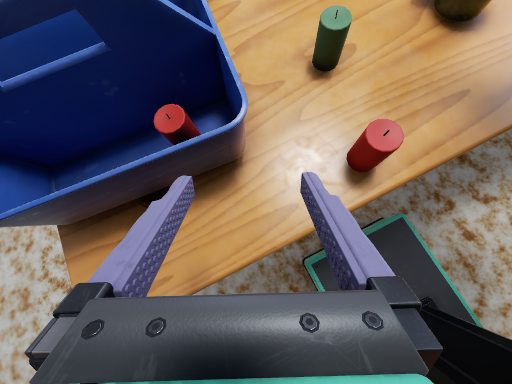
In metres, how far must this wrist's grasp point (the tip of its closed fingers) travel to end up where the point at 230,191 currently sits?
0.173

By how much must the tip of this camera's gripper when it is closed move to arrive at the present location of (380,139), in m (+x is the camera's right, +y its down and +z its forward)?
(0.153, -0.056, 0.091)

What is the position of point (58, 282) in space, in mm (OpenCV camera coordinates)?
(-986, 452, 1102)

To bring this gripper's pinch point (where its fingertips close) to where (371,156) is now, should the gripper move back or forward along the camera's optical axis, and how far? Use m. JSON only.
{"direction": "forward", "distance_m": 0.105}

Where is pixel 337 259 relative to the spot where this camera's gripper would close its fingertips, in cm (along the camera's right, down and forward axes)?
(4.2, 3.5, -7.3)

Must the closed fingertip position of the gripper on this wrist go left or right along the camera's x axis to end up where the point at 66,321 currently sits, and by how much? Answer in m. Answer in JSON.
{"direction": "left", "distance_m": 0.048}

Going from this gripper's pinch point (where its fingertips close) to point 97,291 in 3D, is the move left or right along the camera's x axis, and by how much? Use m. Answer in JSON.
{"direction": "left", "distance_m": 0.045}

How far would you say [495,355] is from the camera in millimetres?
429

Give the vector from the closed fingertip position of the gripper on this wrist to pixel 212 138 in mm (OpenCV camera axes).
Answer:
(-42, -54, 78)

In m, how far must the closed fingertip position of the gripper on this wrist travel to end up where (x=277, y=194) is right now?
0.167

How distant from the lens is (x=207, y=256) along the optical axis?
0.319 meters

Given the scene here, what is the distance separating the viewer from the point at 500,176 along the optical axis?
1012 millimetres

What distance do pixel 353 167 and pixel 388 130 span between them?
0.264ft

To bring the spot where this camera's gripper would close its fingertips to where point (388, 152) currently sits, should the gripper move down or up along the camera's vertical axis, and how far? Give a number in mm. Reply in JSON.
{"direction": "up", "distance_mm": 40}

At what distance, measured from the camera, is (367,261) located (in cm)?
8.3

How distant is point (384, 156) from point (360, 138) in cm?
3.6

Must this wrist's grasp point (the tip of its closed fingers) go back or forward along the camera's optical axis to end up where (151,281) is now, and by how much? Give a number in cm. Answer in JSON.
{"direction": "back", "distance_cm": 7.2}

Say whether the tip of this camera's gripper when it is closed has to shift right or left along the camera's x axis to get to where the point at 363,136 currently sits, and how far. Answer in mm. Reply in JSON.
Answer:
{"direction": "right", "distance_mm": 136}

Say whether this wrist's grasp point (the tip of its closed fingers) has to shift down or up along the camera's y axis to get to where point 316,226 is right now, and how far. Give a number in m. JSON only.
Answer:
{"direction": "down", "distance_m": 0.026}

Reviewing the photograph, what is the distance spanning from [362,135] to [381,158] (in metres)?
0.037
